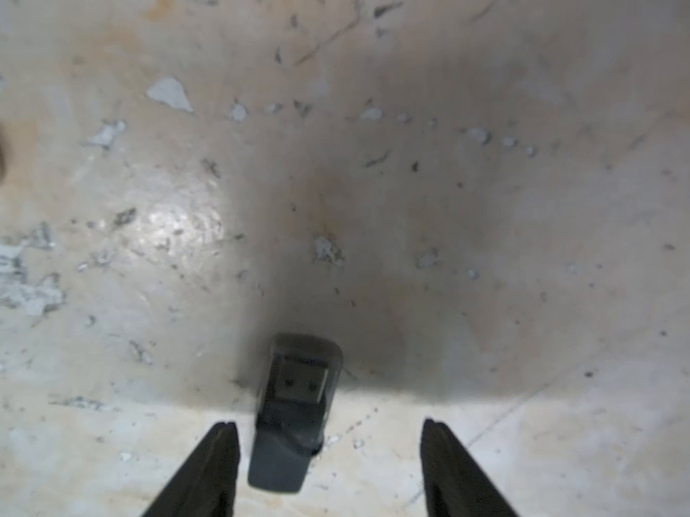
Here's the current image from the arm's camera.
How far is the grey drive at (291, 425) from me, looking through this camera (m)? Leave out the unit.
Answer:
0.098
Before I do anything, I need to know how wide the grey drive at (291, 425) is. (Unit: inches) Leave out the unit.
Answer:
0.8
